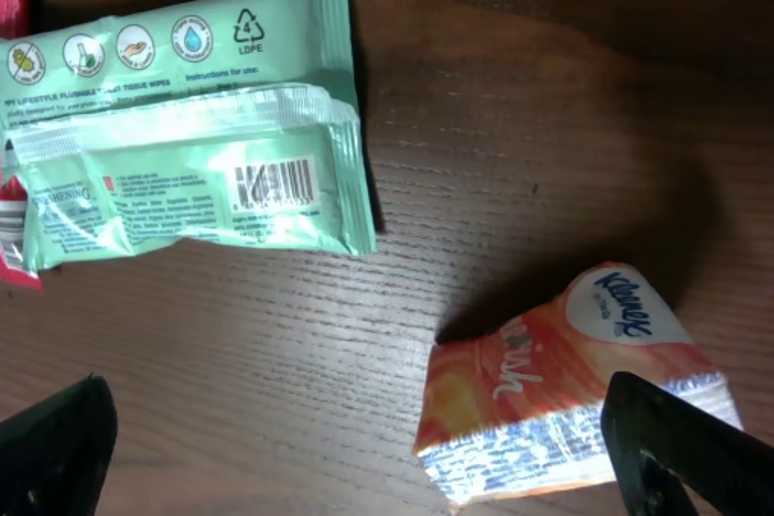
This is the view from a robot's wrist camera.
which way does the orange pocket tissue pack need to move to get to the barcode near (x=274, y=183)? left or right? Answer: Left
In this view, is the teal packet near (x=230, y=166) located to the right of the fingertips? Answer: No
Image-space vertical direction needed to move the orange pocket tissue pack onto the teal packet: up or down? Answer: Up
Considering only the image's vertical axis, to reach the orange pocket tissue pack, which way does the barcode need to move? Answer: Down
